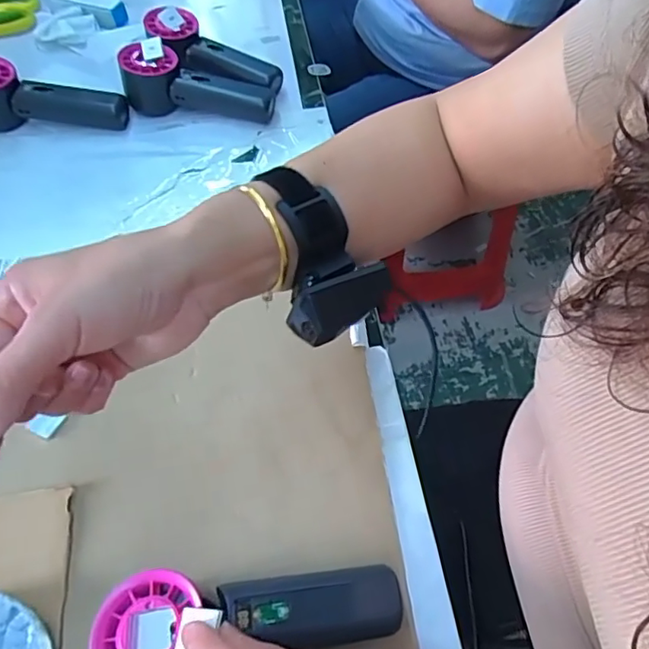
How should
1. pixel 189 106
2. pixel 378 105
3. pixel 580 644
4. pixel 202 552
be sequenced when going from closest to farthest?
pixel 580 644
pixel 202 552
pixel 189 106
pixel 378 105

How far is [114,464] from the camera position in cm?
39.0

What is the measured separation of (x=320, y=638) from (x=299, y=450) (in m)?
0.121

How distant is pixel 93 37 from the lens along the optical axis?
677 millimetres

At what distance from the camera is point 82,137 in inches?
22.83

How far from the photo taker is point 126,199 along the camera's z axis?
534mm

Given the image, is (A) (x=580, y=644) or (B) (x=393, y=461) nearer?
(A) (x=580, y=644)

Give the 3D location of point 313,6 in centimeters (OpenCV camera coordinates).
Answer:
(-1.9, -57.6, 99.0)

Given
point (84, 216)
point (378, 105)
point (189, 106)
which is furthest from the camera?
point (378, 105)

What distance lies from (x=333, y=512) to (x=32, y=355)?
0.215 meters

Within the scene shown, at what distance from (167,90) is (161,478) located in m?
0.392

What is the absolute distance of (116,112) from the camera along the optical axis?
574mm

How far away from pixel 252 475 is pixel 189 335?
0.416ft

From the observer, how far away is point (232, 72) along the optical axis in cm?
59.4

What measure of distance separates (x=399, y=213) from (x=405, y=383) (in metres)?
0.912

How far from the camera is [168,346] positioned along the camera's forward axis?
0.312 metres

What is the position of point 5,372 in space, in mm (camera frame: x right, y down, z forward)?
(-138, 20, 252)

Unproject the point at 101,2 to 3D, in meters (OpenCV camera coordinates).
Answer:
(-0.272, -0.394, 0.684)

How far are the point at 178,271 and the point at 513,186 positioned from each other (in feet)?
0.702

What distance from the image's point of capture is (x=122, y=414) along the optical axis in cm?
40.6

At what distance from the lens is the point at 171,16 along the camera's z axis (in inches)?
23.60

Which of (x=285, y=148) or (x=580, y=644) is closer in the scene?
(x=580, y=644)

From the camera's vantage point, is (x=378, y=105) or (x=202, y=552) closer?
(x=202, y=552)
